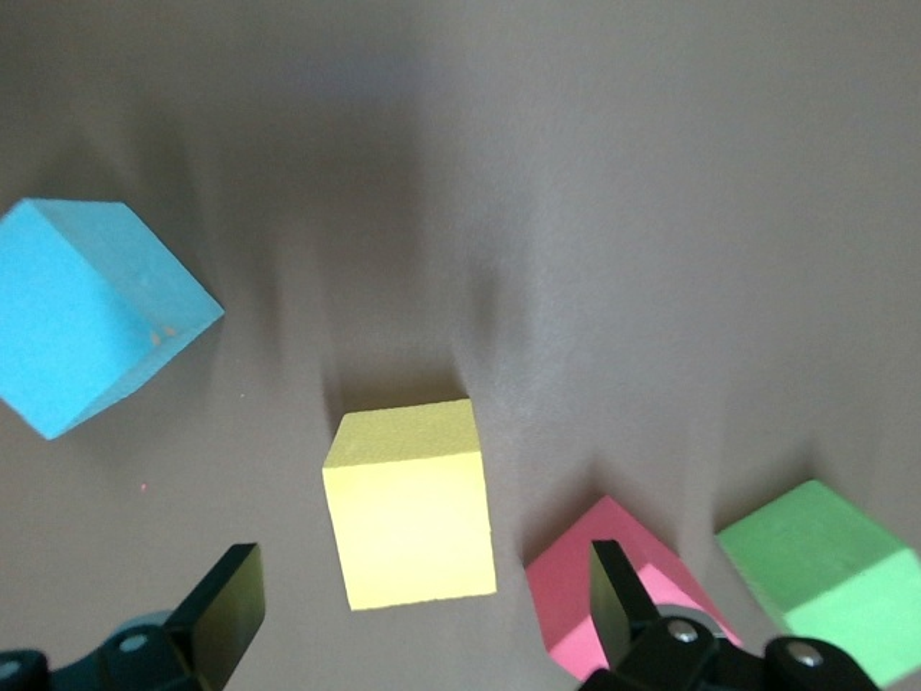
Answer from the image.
Moving the center of a region of interest from the green block at 829,575 over to the yellow foam cube at 405,481, is the horizontal move to the left or right? left
Which way would a fan aimed from the yellow foam cube at 405,481 at the green block at 829,575 push the air, right or left as seen by the camera? right
